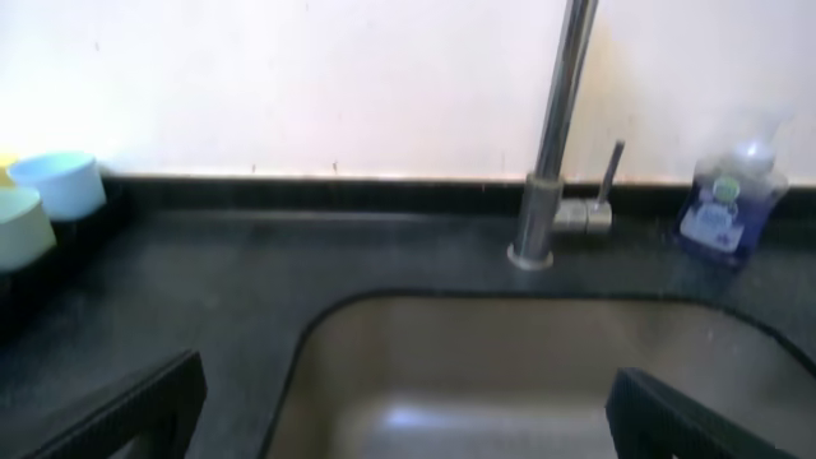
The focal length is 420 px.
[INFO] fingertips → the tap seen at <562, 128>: 34.6 cm
